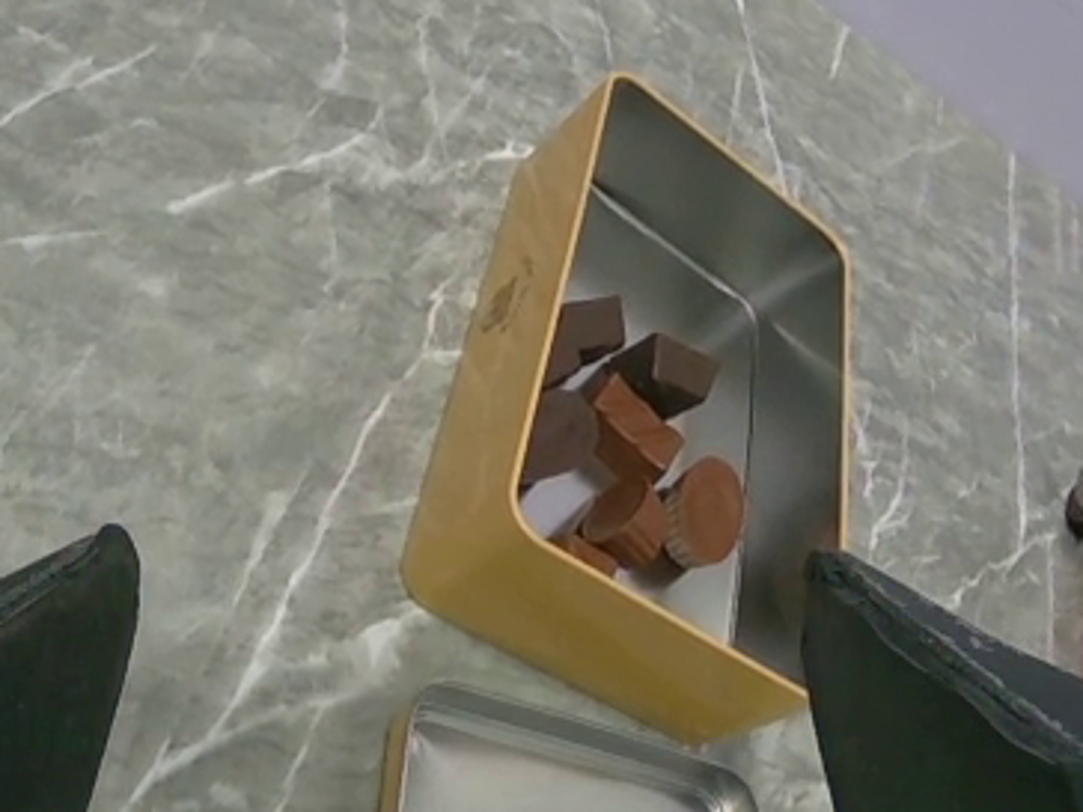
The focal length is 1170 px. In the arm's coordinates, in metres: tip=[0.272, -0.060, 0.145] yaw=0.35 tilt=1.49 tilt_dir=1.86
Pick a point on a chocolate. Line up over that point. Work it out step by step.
Chocolate: pixel (664, 370)
Spot straight below the gripper: (99, 804)
Gap right in the image ≈ 0.139 m
Gap up in the image ≈ 0.153 m
Image right, in the arm's axes = (cos(yaw), sin(yaw)) = (cos(0.35), sin(0.35)) = (0.939, 0.343)
Image up, in the arm's axes = (-sin(yaw), cos(yaw)) = (-0.343, 0.939)
Move = gap right × image right + gap up × image up = 0.139 × (0.939, 0.343) + 0.153 × (-0.343, 0.939) = (0.078, 0.191) m
Goal = tip + move = (0.272, -0.060) + (0.078, 0.191) = (0.350, 0.131) m
Distance to move = √(0.078² + 0.191²) = 0.206 m
Lined up before moving (within 0.02 m)? 0.206 ≥ 0.02, so no
